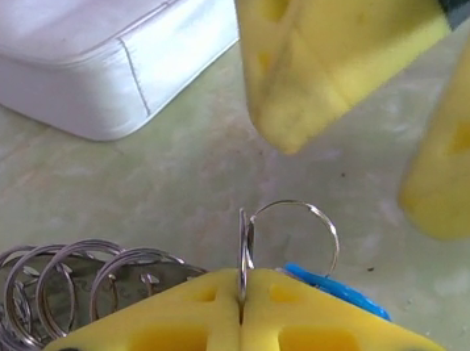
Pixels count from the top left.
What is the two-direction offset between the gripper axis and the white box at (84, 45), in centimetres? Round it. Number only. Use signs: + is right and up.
[-13, -10]

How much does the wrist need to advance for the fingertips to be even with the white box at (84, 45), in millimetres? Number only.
332

